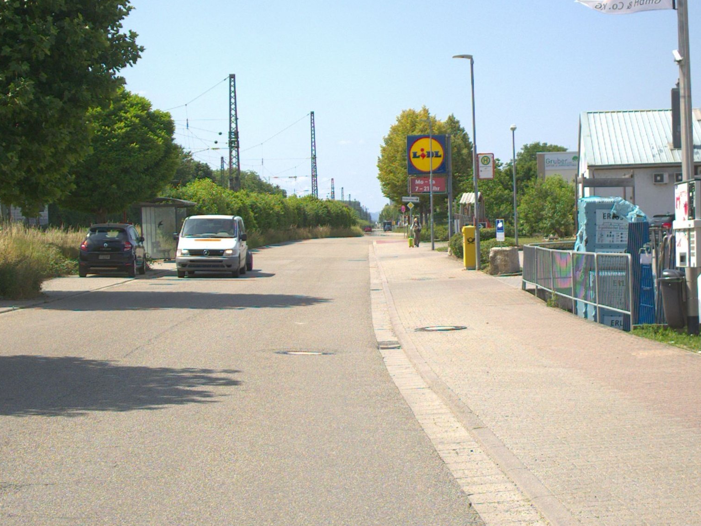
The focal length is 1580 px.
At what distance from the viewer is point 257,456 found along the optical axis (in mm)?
10744

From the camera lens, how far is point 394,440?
1166cm

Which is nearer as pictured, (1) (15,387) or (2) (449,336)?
(1) (15,387)

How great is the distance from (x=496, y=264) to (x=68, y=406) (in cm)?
3409

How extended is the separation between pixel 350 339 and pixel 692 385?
28.1ft

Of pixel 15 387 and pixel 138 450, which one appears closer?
pixel 138 450

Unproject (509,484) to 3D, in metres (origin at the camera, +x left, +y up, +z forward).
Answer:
(-0.96, -1.32, 9.56)

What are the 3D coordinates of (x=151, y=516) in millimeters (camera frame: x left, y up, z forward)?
(1074, -1355, 8529)

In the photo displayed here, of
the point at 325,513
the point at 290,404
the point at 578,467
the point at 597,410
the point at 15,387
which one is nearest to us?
the point at 325,513

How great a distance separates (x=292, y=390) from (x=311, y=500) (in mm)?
6288

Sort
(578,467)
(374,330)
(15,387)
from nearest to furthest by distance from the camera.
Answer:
(578,467)
(15,387)
(374,330)

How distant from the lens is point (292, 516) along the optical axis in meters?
8.62

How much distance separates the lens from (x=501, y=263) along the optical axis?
156 feet

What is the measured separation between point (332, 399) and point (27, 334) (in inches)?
376

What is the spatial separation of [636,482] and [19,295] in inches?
1007

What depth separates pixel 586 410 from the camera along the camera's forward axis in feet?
42.4

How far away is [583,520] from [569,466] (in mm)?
1783

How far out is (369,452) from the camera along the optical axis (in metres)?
11.0

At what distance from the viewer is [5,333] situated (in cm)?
2330

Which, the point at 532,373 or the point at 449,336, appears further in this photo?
the point at 449,336

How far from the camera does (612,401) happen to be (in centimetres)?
1344

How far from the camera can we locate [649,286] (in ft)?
84.0

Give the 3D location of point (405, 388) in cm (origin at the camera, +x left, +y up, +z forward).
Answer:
(-54, -123, 1565)
